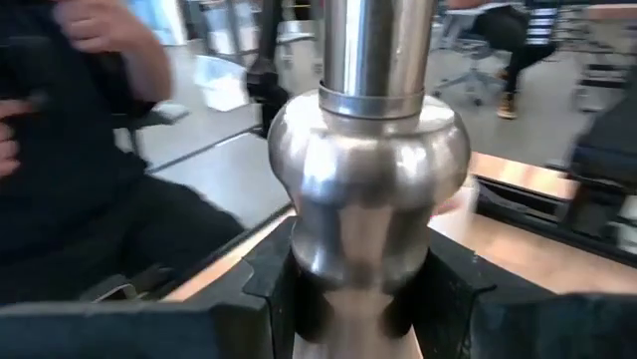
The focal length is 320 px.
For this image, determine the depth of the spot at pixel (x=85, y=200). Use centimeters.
I'd say 47.8 cm.
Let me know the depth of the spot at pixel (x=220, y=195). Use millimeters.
It's 1937 mm away.
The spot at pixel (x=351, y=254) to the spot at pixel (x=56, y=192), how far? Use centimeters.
Somewhere around 53.6 cm.
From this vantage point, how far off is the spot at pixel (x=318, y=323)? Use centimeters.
Approximately 7.6 cm.
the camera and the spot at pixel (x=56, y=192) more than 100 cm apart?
Nope.
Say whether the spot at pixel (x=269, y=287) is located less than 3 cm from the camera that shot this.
Nope.
